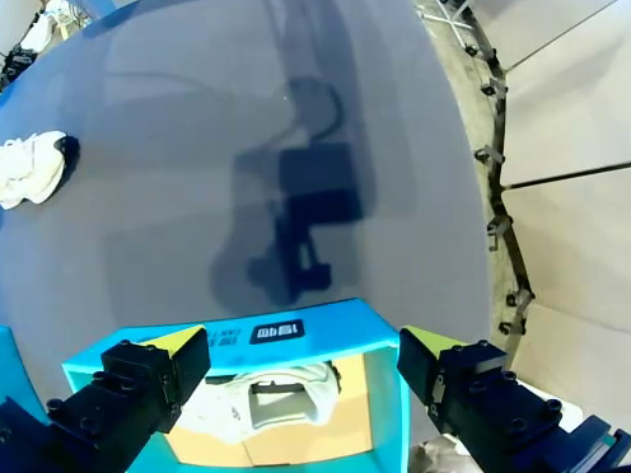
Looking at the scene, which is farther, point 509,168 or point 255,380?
point 509,168

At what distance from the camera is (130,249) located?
31.7 cm

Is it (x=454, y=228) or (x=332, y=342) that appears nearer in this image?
(x=332, y=342)

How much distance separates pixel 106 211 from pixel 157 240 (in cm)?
10.5

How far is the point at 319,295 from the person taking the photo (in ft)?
1.14

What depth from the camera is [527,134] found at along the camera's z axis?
943 millimetres

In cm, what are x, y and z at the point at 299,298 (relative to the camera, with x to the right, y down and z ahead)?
(-2.0, 8.1, 34.5)

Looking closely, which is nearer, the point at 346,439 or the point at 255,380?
the point at 255,380

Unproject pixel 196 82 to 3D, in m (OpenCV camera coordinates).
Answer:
(-0.175, -0.229, 0.323)

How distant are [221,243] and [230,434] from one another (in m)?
0.23

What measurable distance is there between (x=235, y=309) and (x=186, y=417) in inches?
6.26

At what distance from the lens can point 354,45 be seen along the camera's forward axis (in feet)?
1.14

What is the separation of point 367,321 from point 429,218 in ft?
0.61

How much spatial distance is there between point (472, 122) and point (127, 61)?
1524 mm

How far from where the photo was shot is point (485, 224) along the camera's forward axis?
1.235 feet

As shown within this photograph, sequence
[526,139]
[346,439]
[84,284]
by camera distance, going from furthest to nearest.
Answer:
[526,139] → [346,439] → [84,284]

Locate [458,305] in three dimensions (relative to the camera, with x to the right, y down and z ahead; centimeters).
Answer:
(22.6, 11.0, 37.2)

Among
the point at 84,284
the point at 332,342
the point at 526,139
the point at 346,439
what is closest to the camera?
the point at 332,342

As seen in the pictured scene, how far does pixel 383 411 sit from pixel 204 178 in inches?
15.03

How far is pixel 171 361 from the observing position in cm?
7.1

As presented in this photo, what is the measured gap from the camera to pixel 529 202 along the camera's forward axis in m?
0.93

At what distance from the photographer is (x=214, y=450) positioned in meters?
0.33

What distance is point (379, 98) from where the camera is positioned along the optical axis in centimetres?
35.4
